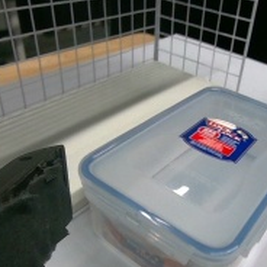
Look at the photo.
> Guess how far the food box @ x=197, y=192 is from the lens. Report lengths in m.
approx. 0.20 m
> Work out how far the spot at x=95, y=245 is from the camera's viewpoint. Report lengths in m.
approx. 0.25 m
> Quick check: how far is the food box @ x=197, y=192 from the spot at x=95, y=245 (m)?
approx. 0.10 m
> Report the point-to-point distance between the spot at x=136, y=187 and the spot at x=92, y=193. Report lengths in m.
approx. 0.03 m
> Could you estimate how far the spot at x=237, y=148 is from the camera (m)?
approx. 0.24 m
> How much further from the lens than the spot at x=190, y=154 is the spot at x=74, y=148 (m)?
approx. 0.10 m
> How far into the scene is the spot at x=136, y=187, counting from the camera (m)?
approx. 0.20 m
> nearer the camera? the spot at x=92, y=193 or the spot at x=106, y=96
the spot at x=92, y=193
